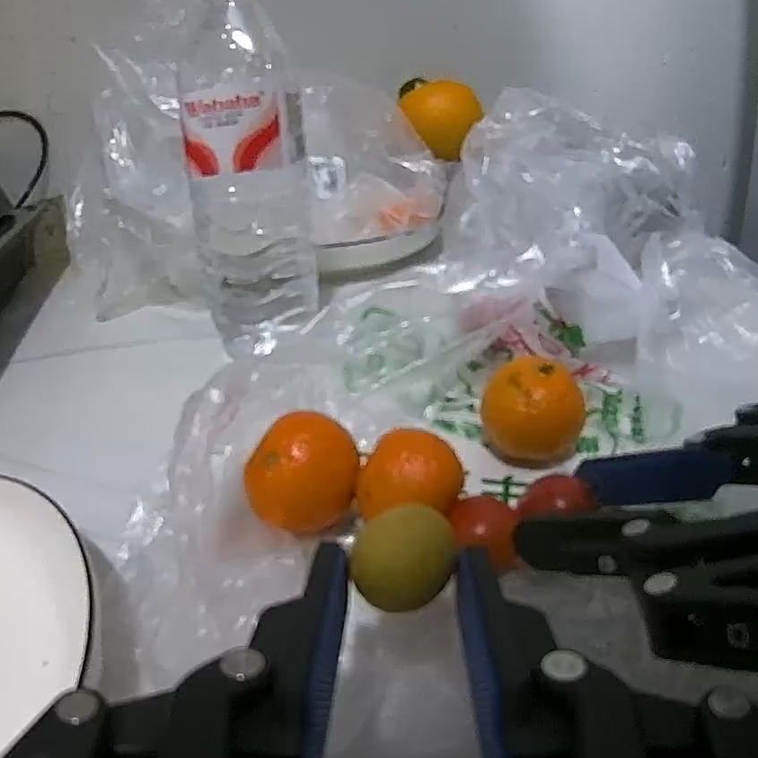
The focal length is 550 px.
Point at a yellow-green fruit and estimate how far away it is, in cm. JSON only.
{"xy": [402, 557], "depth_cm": 11.4}
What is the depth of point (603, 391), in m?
0.257
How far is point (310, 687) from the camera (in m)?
0.076
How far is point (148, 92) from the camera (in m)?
0.269
